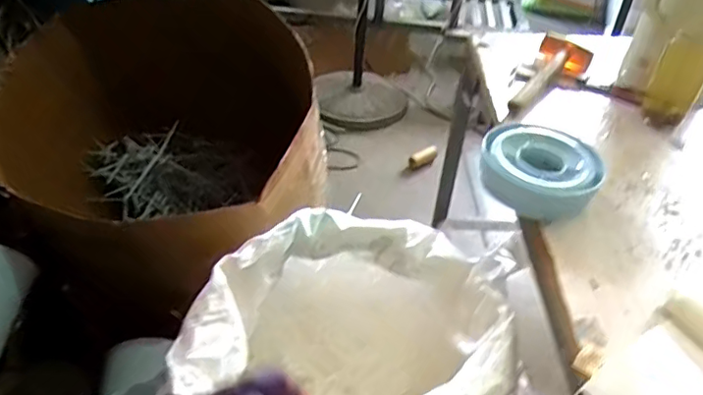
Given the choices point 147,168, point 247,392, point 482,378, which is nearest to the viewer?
point 247,392

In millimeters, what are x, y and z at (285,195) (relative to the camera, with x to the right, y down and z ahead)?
(-104, -4, 879)

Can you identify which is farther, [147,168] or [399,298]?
[147,168]

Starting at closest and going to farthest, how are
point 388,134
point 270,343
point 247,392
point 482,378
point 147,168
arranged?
1. point 247,392
2. point 482,378
3. point 270,343
4. point 147,168
5. point 388,134

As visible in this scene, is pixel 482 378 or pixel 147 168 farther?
pixel 147 168

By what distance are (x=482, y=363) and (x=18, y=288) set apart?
699 mm

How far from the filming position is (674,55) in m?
0.84

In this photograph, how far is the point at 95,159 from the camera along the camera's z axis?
1.16 meters

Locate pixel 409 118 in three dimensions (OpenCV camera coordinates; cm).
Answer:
(20.6, -27.8, 197.1)

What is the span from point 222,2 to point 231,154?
34.8cm

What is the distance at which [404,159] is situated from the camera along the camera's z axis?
71.21 inches

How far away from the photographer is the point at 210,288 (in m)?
0.67

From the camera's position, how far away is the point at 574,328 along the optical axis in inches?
22.75

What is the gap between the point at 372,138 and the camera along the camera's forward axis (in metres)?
1.86

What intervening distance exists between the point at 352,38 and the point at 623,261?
1391 millimetres

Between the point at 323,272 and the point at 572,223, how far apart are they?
36.2 cm

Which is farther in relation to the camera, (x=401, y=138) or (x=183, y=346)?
(x=401, y=138)

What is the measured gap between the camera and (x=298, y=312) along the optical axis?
2.492 ft

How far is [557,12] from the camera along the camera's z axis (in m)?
2.59

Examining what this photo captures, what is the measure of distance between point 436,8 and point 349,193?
1.21 metres

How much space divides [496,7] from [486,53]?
4.206 ft

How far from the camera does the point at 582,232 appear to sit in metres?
0.69

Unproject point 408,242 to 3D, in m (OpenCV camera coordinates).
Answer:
(0.076, 0.059, 0.742)
